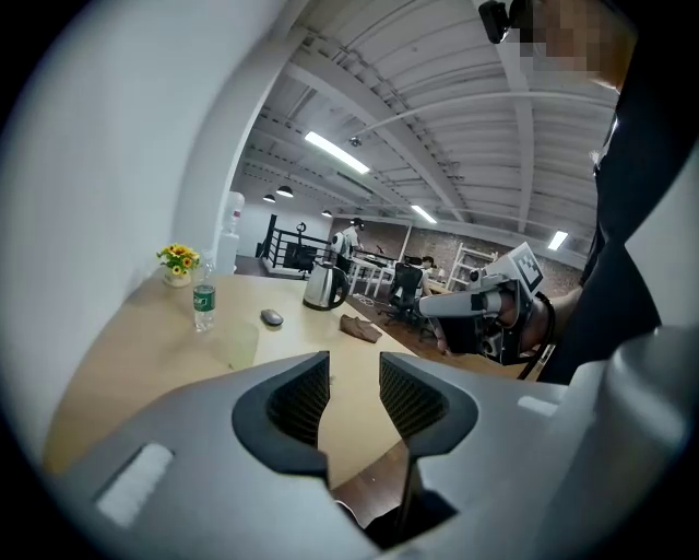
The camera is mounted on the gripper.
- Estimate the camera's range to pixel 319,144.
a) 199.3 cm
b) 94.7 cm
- a
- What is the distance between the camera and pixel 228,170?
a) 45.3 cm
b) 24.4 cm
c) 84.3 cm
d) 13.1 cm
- c
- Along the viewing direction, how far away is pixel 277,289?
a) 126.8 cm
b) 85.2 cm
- b
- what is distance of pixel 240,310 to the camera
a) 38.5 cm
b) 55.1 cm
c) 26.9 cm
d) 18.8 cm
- b
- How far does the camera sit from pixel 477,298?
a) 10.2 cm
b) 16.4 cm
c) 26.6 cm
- b
